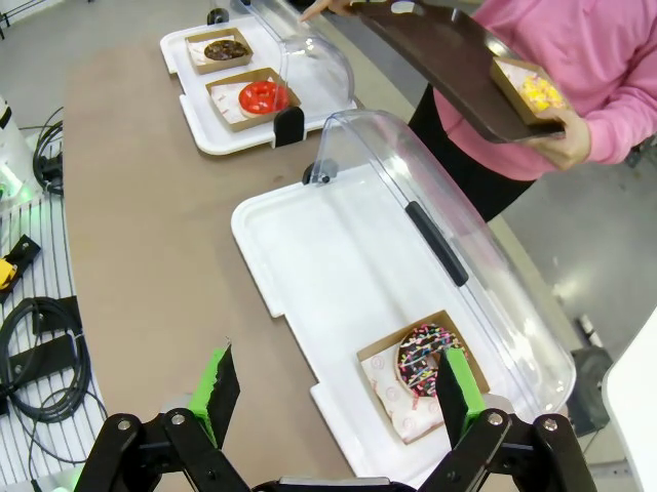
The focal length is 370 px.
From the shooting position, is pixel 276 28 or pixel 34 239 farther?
pixel 34 239

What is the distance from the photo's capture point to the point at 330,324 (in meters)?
0.480

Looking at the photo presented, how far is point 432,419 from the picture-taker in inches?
16.74

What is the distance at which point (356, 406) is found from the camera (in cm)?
43.1

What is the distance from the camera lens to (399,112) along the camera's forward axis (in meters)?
2.128

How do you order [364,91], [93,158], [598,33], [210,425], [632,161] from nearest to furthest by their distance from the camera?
[210,425], [598,33], [93,158], [364,91], [632,161]

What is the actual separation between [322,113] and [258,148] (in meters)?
0.146

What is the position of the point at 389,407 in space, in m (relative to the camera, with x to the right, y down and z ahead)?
(0.075, 0.189, 0.426)

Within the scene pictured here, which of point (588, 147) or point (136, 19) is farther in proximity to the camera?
point (136, 19)

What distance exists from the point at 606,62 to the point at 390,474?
67.1 cm

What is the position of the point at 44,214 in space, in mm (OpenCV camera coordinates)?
(-627, -86, 644)

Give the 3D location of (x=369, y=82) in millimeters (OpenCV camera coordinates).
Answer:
(261, -1114, 2222)

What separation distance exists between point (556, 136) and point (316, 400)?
441 millimetres

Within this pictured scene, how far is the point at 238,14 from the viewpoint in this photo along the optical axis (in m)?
0.836

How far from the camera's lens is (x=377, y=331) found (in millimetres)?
486

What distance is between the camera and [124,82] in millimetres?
661

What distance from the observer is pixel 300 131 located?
0.617 m

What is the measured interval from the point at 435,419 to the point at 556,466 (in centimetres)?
40.1

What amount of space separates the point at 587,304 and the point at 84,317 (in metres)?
2.223

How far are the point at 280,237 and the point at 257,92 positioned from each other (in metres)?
0.302

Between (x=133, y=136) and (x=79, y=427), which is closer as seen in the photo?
(x=79, y=427)

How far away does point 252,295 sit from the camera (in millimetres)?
489

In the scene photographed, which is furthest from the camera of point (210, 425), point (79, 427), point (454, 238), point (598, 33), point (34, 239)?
point (34, 239)
